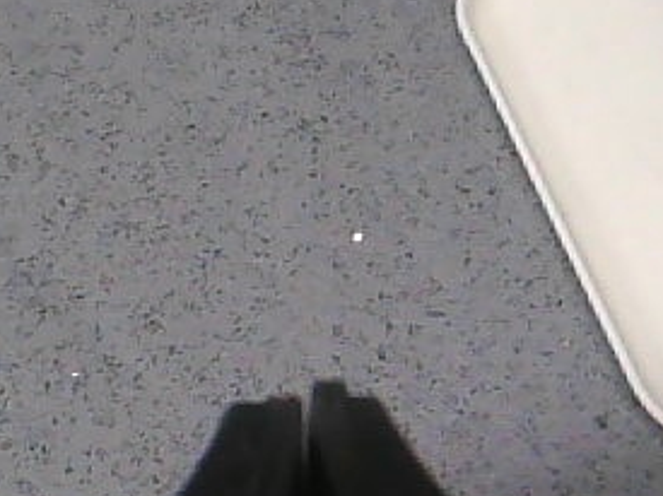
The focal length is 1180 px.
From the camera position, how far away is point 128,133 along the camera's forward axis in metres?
0.475

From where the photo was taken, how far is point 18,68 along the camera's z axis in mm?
502

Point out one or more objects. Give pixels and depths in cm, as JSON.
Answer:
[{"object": "grey table", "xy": [10, 160], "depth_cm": 48.1}]

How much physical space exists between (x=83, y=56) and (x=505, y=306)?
21.4 cm

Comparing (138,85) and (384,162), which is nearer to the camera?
(384,162)

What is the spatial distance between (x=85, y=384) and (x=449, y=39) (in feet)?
0.628

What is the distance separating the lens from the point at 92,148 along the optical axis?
1.560 feet

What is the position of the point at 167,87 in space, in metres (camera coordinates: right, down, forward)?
(-0.067, -0.066, 0.481)

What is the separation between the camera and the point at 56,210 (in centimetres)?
46.5

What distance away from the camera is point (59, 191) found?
46.9 cm

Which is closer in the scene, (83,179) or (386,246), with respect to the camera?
(386,246)

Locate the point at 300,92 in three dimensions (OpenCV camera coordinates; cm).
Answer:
(-1.2, -6.2, 46.6)

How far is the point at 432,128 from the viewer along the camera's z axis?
44.5 centimetres

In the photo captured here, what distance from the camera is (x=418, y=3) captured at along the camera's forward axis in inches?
18.62

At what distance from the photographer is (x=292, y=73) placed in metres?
0.471

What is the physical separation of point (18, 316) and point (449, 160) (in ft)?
0.568

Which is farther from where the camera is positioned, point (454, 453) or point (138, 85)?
point (138, 85)

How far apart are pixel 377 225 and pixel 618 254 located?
3.37 inches
